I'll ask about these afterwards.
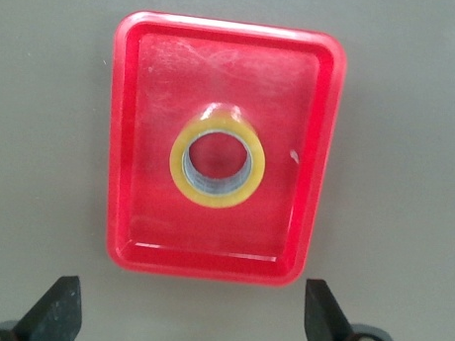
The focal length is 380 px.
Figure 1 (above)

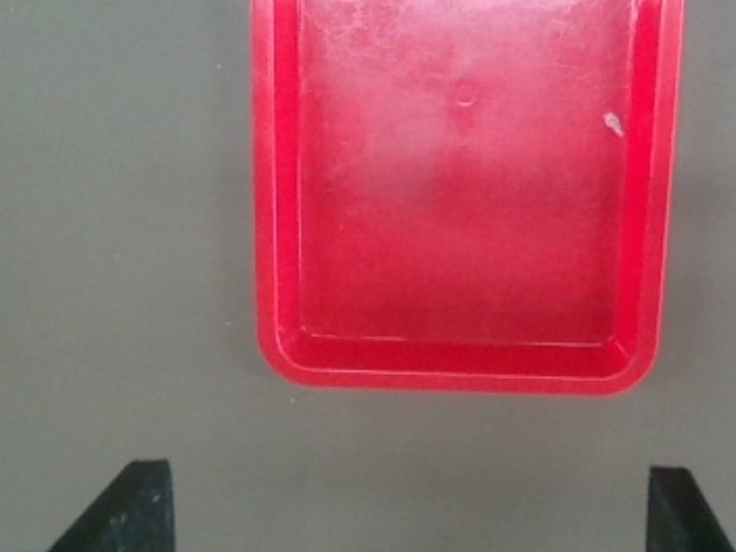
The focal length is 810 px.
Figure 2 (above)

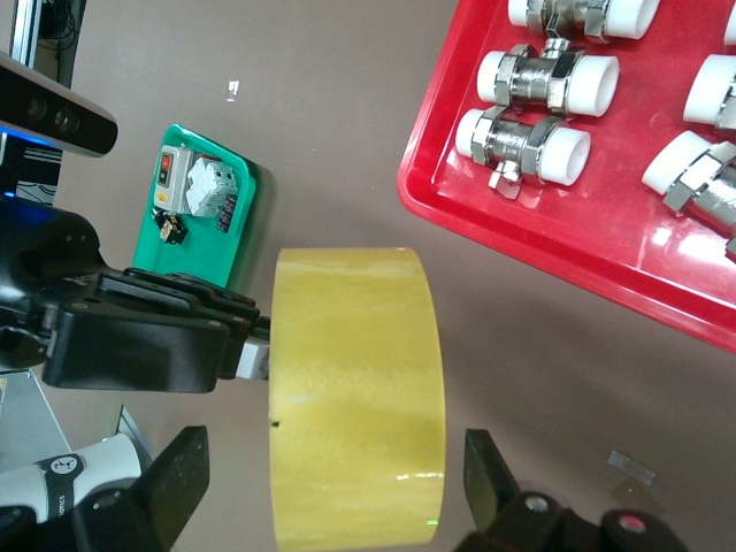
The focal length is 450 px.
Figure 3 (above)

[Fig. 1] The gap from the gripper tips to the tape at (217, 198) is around 298 millimeters.
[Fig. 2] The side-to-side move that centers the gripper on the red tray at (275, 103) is 109 millimeters to the left.
